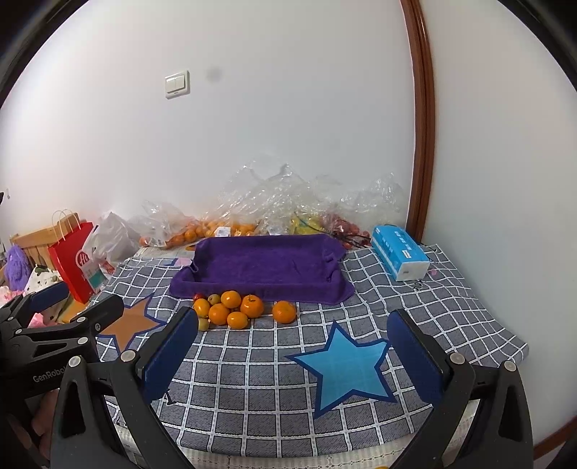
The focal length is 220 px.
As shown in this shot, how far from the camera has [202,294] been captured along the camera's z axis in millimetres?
424

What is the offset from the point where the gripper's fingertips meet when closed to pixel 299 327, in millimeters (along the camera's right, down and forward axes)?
(12, 105, 236)

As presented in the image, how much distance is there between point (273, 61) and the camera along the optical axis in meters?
0.500

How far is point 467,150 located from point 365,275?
45.2 cm

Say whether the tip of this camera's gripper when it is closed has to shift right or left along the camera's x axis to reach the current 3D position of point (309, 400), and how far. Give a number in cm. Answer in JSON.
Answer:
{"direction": "right", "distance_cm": 2.2}

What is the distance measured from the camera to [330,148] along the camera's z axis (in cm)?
63.8

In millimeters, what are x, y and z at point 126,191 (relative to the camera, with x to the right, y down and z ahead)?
(-638, -209, 661)

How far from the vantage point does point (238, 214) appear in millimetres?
661

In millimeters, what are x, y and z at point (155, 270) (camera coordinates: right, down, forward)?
(-368, 66, 515)

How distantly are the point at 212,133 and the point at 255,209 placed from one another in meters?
0.284

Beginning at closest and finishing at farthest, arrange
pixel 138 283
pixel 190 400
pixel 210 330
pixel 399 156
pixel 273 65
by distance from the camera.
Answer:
pixel 190 400
pixel 210 330
pixel 138 283
pixel 273 65
pixel 399 156

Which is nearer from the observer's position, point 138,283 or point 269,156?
point 138,283

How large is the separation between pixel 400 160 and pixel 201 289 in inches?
27.97

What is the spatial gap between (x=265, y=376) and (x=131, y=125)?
855 millimetres

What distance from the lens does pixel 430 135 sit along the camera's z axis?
555 mm

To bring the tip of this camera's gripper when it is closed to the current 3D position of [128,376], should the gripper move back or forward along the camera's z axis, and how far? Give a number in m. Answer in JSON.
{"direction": "back", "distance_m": 0.078}

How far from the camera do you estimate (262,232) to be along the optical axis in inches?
24.92

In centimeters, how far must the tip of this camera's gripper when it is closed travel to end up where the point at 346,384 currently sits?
22.4

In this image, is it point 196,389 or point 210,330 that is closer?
point 196,389

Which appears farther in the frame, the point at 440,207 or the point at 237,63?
the point at 440,207

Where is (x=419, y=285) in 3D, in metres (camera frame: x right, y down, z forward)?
(0.280, 0.088, 0.429)

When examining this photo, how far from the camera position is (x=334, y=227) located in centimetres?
61.7

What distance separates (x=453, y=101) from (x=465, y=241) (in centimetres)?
41.2

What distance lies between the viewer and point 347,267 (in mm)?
519

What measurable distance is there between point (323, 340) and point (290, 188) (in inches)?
17.34

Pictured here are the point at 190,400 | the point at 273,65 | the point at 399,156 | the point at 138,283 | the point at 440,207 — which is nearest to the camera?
the point at 190,400

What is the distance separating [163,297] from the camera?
0.419 meters
